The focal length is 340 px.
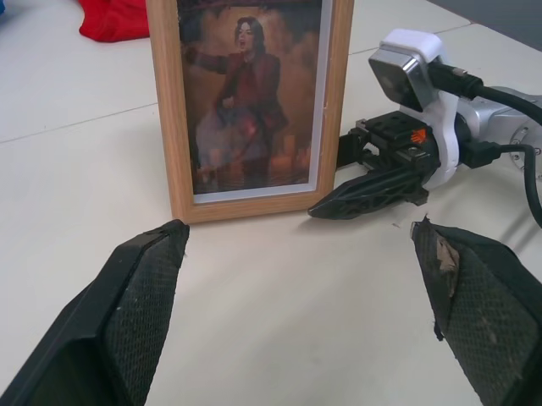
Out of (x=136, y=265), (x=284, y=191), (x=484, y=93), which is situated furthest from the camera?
(x=284, y=191)

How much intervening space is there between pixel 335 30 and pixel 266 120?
69mm

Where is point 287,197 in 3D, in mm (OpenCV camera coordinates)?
(12, -5, 241)

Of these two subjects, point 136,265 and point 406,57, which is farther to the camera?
point 406,57

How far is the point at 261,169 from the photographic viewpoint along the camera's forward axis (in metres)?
0.23

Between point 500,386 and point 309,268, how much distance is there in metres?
0.16

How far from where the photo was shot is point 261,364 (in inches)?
6.93

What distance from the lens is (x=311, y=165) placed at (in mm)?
239

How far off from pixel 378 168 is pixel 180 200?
14.8 cm

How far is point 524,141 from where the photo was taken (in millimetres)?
238

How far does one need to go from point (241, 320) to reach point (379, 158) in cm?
15.6

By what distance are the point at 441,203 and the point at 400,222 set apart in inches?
1.76

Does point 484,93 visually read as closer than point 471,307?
No

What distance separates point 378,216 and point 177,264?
0.19 m

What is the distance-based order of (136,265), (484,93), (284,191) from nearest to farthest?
(136,265) → (484,93) → (284,191)

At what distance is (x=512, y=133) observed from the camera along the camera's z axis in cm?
23.9

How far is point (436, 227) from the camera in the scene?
9.0cm

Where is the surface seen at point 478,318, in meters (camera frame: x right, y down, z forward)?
(0.044, 0.024, 0.070)

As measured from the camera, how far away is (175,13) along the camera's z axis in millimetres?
177

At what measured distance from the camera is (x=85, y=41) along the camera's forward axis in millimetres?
399

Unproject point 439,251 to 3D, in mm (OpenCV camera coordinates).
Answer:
(43, 12, 85)

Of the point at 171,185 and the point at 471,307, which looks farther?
the point at 171,185

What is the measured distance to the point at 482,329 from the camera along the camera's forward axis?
6.9 centimetres
